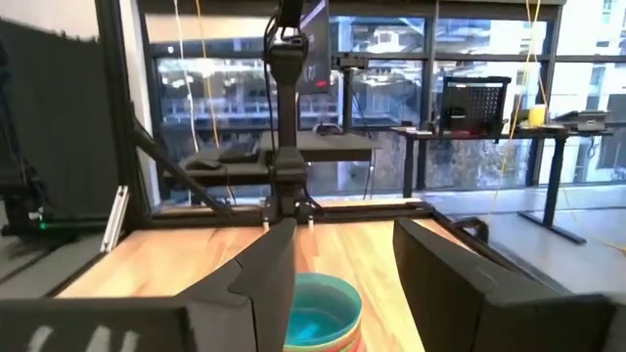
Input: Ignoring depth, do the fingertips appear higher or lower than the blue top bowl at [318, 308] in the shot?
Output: In the shot, the fingertips appear higher than the blue top bowl at [318, 308].
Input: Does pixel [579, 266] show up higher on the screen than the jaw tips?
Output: No.
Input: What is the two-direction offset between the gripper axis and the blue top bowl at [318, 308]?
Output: It's 0.4 inches to the left and 8.7 inches down in the gripper's frame.
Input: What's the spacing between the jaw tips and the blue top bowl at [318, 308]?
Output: About 11.7 inches straight-line.
